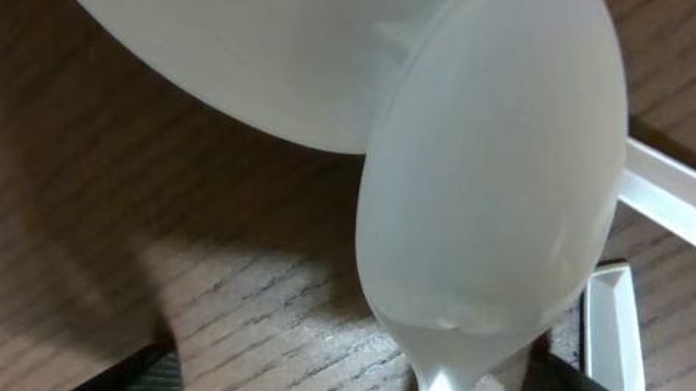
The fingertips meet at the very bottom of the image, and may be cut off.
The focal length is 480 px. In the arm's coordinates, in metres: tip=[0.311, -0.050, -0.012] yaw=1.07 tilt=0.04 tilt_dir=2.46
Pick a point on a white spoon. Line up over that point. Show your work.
White spoon: pixel (495, 156)
Going straight down, the gripper lands at: (347, 377)
Error right in the image ≈ 0.021 m
Error up in the image ≈ 0.050 m
Image right, in the arm's axes = (cos(yaw), sin(yaw)) = (cos(1.07), sin(1.07)) = (0.480, 0.877)
Image up, in the arm's axes = (-sin(yaw), cos(yaw)) = (-0.877, 0.480)
Move = error right * image right + error up * image up = 0.021 * (0.480, 0.877) + 0.050 * (-0.877, 0.480) = (-0.034, 0.042) m
New position = tip + move = (0.311, -0.050) + (-0.034, 0.042) = (0.277, -0.008) m
Length of the move = sqrt((-0.034)^2 + 0.042^2) = 0.054 m
Lined up before the move (within 0.02 m)? 0.054 >= 0.02, so no
